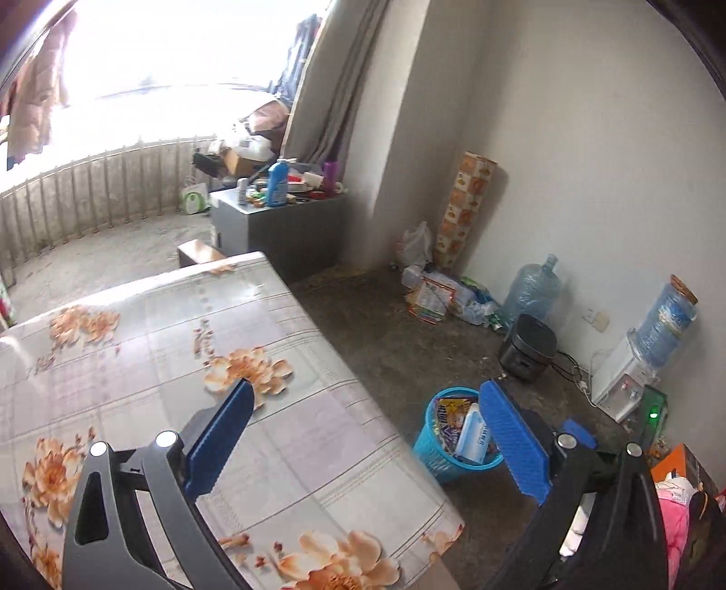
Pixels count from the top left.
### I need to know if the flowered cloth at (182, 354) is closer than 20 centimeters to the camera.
no

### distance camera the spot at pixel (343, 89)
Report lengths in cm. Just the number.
111.5

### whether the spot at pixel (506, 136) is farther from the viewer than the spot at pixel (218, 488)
yes

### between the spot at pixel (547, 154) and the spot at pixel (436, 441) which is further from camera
spot at pixel (547, 154)

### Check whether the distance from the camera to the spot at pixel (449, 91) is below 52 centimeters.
no

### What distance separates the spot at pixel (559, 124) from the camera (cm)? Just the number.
97.2

